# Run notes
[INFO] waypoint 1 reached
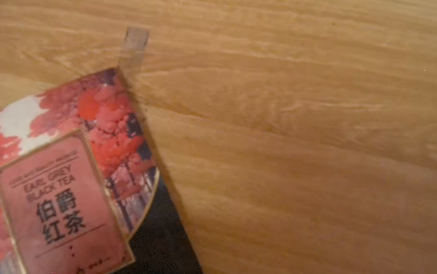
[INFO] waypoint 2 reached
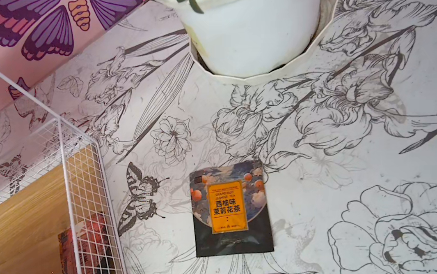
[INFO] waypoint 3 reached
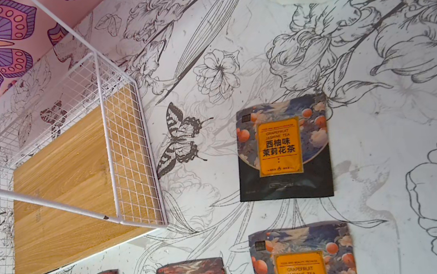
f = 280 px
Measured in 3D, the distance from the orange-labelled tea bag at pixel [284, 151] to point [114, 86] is 10 inches.
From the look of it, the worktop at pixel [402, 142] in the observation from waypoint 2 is 11 inches from the camera.
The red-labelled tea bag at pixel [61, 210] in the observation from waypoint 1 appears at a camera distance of 3 inches.
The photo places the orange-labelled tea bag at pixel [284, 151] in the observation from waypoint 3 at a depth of 11 inches.
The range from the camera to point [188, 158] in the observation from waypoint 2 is 13 inches.
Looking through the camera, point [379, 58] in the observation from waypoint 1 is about 6 inches away.
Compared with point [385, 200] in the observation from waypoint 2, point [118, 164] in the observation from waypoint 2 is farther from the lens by 3 inches.
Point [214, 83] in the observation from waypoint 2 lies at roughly 14 inches from the camera.
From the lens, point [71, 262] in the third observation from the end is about 3 inches away.
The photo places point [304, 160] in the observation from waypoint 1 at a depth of 5 inches.
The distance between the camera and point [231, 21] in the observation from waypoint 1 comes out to 5 inches.
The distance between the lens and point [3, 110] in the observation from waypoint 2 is 19 inches.
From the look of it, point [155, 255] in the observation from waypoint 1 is 4 inches from the camera.
